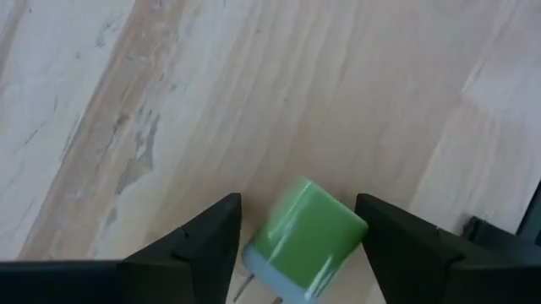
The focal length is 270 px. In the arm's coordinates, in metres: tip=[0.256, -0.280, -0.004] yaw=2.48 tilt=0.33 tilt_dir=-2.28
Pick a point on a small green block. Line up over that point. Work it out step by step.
Small green block: pixel (306, 236)
Going straight down, the gripper lands at: (297, 202)
Gap right in the image ≈ 0.000 m
Gap up in the image ≈ -0.005 m
Image right, in the arm's axes = (cos(yaw), sin(yaw)) = (cos(2.48), sin(2.48)) = (-0.789, 0.614)
Image up, in the arm's axes = (-sin(yaw), cos(yaw)) = (-0.614, -0.789)
Move = gap right * image right + gap up * image up = 0.000 * (-0.789, 0.614) + (-0.005) * (-0.614, -0.789) = (0.003, 0.004) m
Goal = tip + move = (0.256, -0.280) + (0.003, 0.004) = (0.259, -0.276) m
Length of the move = sqrt(0.003^2 + 0.004^2) = 0.005 m
Lined up before the move (within 0.02 m)? 0.005 < 0.02, so yes
